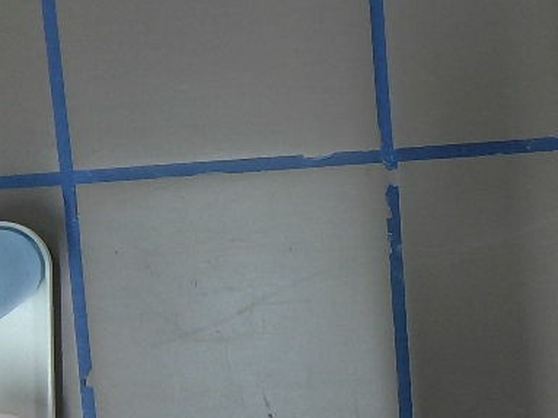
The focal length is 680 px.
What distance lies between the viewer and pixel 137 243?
0.521 m

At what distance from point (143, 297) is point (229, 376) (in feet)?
0.289

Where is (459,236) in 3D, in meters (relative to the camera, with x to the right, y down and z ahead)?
(0.134, 0.021, 0.494)

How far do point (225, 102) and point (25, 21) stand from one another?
15.7 centimetres

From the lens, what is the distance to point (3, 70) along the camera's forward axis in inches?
20.48

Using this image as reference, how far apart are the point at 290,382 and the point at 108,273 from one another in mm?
160

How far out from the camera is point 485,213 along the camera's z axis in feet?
1.607

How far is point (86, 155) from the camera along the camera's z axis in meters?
0.519

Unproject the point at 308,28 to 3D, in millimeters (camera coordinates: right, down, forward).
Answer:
(21, -132, 492)

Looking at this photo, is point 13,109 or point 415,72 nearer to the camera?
point 415,72

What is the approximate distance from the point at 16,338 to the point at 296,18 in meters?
0.319

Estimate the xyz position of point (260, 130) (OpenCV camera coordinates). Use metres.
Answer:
(-0.014, -0.058, 0.503)

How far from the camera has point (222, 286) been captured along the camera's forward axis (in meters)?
0.517

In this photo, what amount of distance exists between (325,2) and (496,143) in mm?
162

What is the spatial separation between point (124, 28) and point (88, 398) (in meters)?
0.280

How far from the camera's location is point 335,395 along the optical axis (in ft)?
1.689

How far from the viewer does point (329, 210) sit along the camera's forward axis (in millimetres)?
503

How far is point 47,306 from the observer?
1.729 ft

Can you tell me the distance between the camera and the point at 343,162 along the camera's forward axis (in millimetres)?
498

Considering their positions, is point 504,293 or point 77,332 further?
point 77,332
